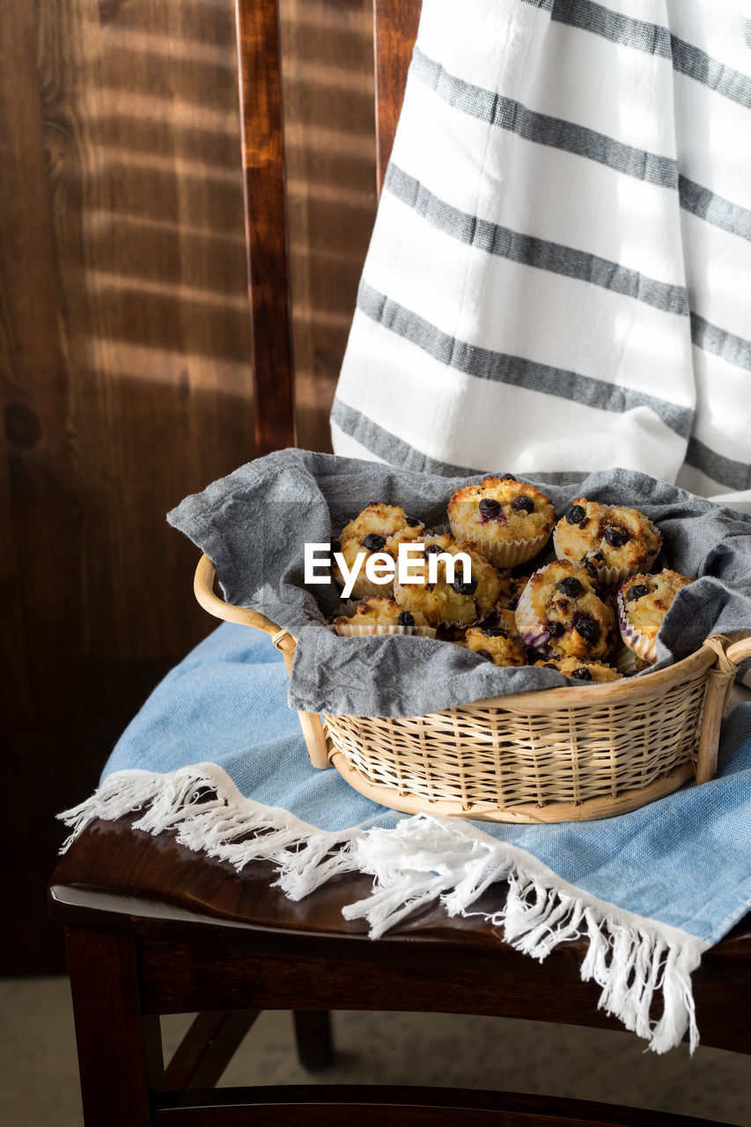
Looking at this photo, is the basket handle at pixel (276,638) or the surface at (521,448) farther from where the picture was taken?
the surface at (521,448)
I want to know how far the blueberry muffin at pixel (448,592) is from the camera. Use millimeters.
about 898 mm
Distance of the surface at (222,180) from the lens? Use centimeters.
about 124.8 cm
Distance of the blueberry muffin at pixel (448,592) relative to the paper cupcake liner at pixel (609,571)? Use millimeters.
about 100 mm
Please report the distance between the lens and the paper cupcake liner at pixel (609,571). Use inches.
about 35.9 in
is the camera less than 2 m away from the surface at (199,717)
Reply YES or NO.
YES
